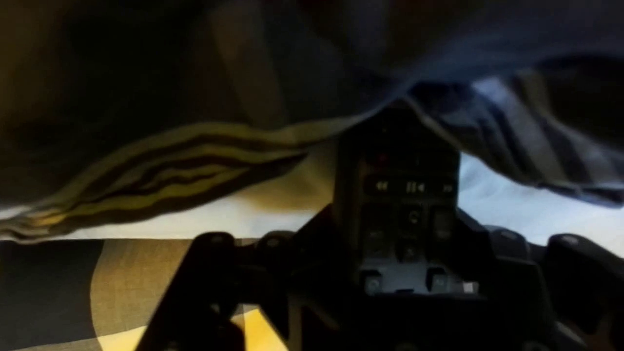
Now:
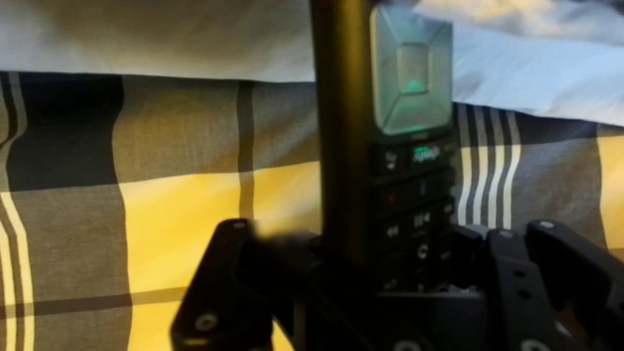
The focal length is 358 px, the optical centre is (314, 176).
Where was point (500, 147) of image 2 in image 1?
hidden
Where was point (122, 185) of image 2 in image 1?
[101, 338]
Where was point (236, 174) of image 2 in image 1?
hidden
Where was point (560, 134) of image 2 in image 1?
hidden
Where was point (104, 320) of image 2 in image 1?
out of view
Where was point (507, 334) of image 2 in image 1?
on the gripper
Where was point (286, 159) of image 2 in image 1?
hidden
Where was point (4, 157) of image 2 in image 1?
out of view
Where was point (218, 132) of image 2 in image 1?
hidden
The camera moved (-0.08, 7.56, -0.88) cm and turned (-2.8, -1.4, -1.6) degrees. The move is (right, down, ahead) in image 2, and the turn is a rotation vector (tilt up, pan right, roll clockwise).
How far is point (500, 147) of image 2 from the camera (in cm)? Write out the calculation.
In image 1: hidden, so can't triangulate
Depth by eye ≈ 22.8 cm
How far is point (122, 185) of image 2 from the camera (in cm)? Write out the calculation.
In image 1: (101, 338)
Lens distortion: small
With the camera's turn undone = (101, 338) rotated by (2.8, 1.4, 1.6) degrees = (113, 310)
Parallax in y = 310 - 185 = 125 px
Pixels from centre = 310 - 176 = 134 px
Depth = (focal length * move down - pixels from centre * move ahead) / parallax = (358 * 7.56 - 134 * (-0.88)) / 125 = (2706.48 - (-117.92)) / 125 = 2824.4 / 125 = 22.6 cm
